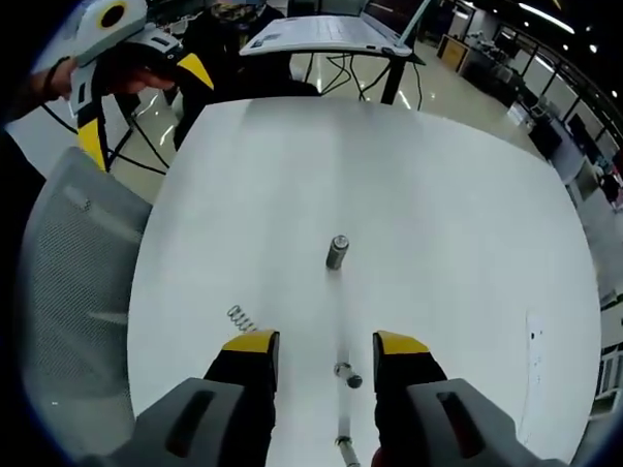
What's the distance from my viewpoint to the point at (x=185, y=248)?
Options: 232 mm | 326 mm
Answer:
232 mm
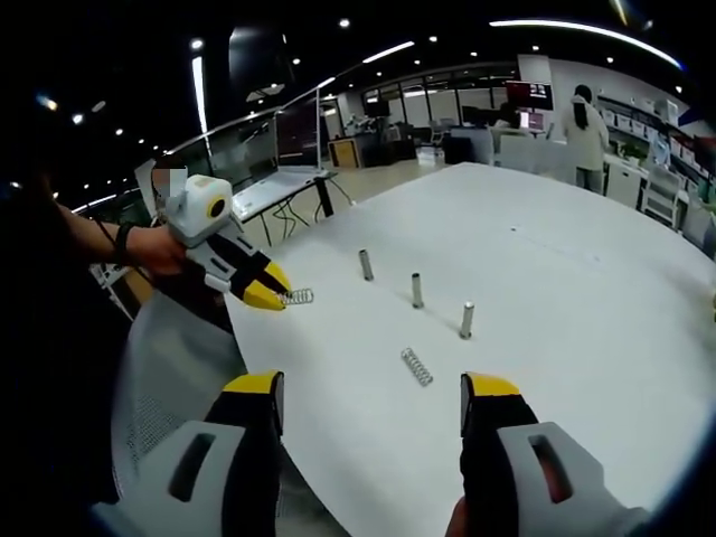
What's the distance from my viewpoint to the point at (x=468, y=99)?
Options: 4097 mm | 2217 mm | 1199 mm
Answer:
4097 mm
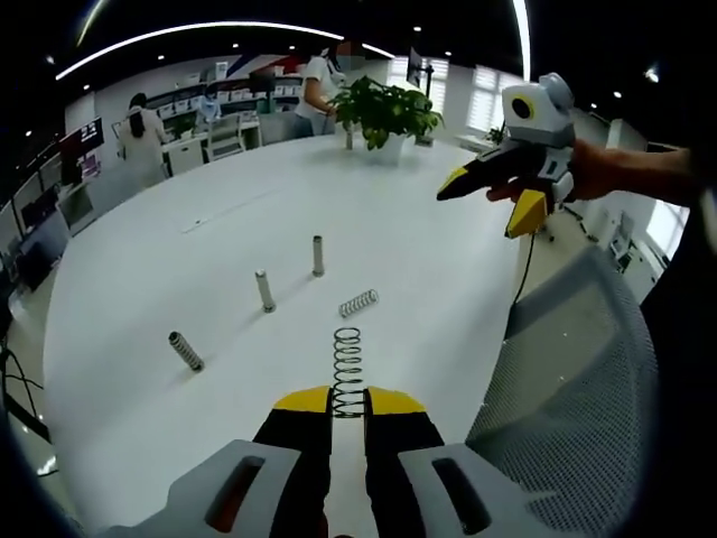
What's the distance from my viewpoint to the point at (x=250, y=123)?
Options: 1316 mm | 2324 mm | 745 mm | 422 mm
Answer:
2324 mm
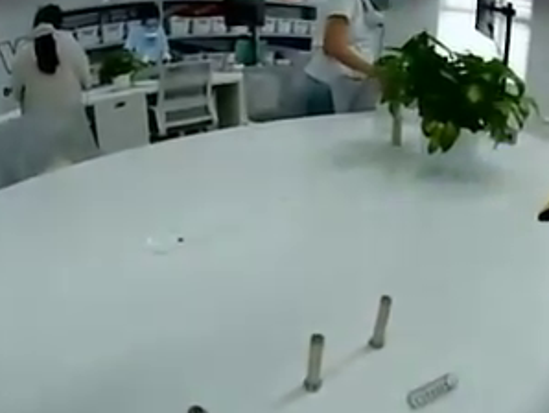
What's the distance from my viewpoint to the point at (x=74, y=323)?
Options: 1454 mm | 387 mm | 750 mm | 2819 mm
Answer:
387 mm
